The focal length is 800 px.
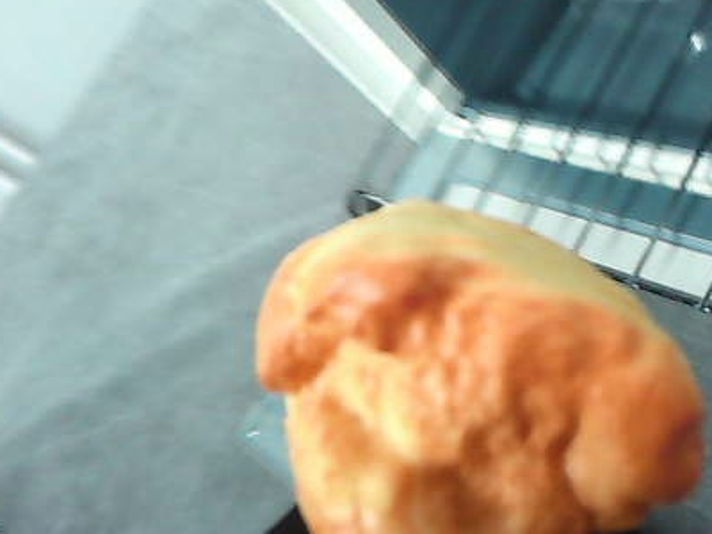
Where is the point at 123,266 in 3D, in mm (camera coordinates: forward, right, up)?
(591, -163, 0)

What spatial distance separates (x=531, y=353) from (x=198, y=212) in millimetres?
501

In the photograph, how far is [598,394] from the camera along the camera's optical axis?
7.8 centimetres

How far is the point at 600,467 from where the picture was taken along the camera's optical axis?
0.250 feet

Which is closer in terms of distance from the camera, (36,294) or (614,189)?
(614,189)

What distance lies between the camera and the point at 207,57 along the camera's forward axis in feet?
2.18

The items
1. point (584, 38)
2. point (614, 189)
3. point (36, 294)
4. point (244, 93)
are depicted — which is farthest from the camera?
point (36, 294)

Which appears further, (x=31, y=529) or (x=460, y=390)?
(x=31, y=529)

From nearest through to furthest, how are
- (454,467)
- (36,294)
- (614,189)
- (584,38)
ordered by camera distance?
1. (454,467)
2. (614,189)
3. (584,38)
4. (36,294)

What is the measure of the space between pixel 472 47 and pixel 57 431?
367 millimetres

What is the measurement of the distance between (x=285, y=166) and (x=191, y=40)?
0.767ft

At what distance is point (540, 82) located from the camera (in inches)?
14.15

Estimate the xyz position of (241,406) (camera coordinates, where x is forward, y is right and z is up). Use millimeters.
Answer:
(442, -61, -75)

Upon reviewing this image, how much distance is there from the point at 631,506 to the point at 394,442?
0.02m

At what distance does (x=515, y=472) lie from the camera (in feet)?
0.25

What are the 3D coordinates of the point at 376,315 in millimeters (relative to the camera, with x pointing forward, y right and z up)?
(81, 2, -5)

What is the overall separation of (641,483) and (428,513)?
0.02m

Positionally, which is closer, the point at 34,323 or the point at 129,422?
the point at 129,422

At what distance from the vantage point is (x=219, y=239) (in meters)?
0.53

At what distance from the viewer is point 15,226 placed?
0.74 m

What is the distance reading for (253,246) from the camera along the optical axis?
1.649ft

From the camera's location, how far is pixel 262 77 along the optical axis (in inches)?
23.34

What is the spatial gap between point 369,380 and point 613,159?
26.0 centimetres
